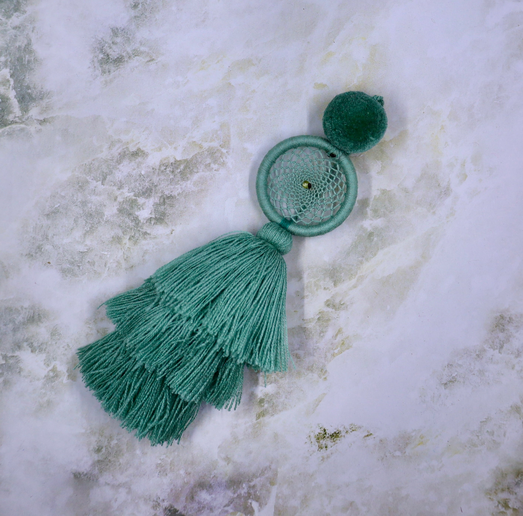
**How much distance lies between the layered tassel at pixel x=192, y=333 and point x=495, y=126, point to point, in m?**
0.160 meters

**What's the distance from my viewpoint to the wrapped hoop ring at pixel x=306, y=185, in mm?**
241 millimeters

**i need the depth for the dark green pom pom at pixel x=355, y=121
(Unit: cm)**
23.0 centimeters

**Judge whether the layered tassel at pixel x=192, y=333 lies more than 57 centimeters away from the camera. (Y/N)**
N

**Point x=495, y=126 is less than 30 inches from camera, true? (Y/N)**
Y

